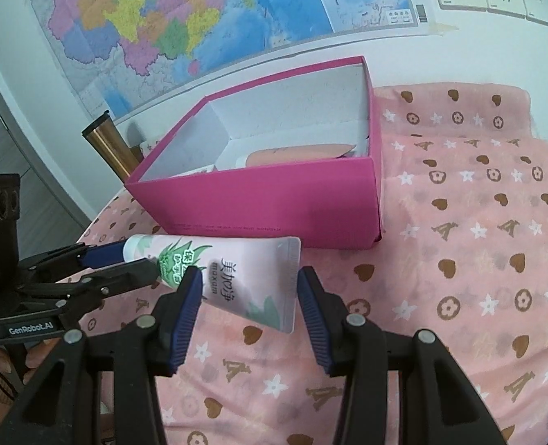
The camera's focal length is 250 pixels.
the spot at [170, 269] z distance from camera:
14.9 cm.
the spot at [348, 295]-the spot at [105, 46] closer to camera:
The spot at [348, 295].
closer to camera (the spot at [138, 361] vs the spot at [90, 152]):
The spot at [138, 361].
the spot at [249, 169] distance from lens:
19.0 cm.
the spot at [303, 335] camera distance:
19.0 cm.
the spot at [303, 335] ↔ the spot at [249, 169] distance:
14.0 cm.
